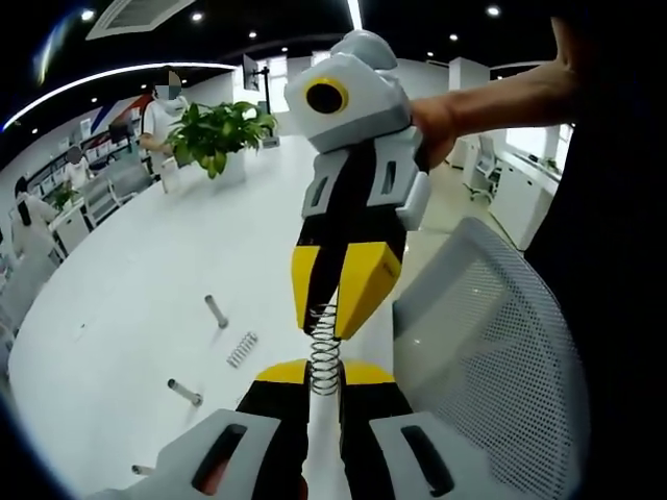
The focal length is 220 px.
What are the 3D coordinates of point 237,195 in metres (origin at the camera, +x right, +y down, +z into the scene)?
(-0.286, -0.203, 0.629)

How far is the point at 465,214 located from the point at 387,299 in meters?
2.531

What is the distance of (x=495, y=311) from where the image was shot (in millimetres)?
180

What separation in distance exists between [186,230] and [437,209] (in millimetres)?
2468

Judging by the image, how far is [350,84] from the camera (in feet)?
0.322

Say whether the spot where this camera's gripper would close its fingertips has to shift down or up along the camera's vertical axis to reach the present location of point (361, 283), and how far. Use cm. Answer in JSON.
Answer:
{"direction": "up", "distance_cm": 4.8}

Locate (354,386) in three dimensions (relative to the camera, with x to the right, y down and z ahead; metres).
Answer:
(0.011, 0.050, 0.077)

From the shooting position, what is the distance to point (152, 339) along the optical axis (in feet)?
0.797

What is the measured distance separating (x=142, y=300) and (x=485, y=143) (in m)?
3.354

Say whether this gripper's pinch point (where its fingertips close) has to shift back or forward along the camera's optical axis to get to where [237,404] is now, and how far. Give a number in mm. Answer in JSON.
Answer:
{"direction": "forward", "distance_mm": 77}

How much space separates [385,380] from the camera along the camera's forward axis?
7.9cm

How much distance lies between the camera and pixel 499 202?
196.1 cm

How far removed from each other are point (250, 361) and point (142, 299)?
0.267 m

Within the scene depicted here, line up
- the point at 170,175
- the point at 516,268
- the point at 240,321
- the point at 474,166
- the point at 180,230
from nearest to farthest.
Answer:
the point at 516,268, the point at 240,321, the point at 180,230, the point at 170,175, the point at 474,166

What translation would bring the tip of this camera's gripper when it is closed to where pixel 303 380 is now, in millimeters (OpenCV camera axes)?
(-14, -7, -32)

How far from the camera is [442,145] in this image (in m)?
0.164

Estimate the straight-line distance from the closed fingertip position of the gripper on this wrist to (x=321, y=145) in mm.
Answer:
148

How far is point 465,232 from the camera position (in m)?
0.211

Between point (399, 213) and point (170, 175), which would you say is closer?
point (399, 213)

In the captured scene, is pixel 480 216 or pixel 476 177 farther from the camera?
pixel 476 177

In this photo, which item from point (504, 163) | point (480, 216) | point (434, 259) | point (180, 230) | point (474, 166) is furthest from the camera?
point (474, 166)

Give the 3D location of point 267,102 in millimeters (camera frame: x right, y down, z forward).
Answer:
(-605, -1562, 1720)

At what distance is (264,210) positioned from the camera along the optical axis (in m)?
0.535

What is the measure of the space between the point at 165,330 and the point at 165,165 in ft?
2.440

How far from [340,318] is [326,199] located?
75 millimetres

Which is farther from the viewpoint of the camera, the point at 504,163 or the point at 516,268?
the point at 504,163

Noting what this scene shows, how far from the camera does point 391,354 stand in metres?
0.246
